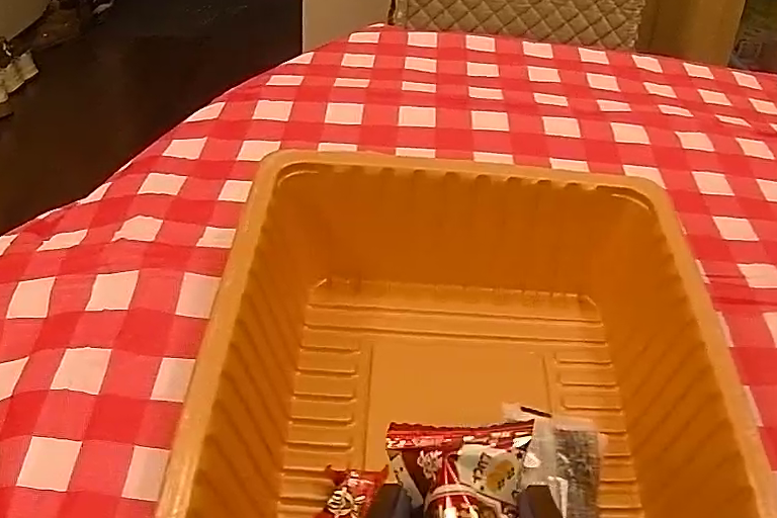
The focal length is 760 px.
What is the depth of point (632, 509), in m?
0.317
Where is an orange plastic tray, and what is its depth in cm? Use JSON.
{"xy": [382, 292], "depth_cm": 39.9}
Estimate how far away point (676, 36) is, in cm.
131.9
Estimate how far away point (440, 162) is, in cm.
38.4
